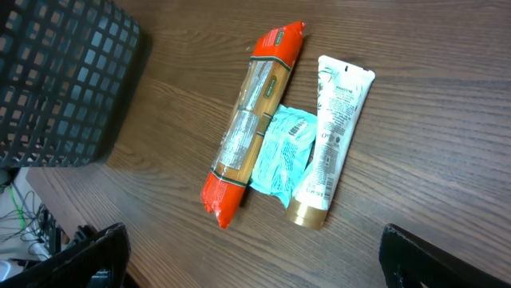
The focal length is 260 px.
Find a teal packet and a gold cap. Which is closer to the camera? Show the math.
Teal packet: pixel (290, 136), depth ≈ 34.8 cm
Gold cap: pixel (306, 215), depth ≈ 30.1 cm
Compare the depths: 30.1 < 34.8
Answer: gold cap
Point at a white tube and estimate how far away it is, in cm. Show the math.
Location: (345, 80)
Edge pixels: (295, 222), (348, 63)
Span in pixels = √((348 - 295)² + (222 - 63)²) = 168 px
Physical span ≈ 20.4 cm
Depth = focal length · physical span / span in pixels = 260 · 20.4 / 168 = 31.6 cm
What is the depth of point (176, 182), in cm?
47.6
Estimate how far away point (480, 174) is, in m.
0.264
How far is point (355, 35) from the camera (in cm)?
36.2
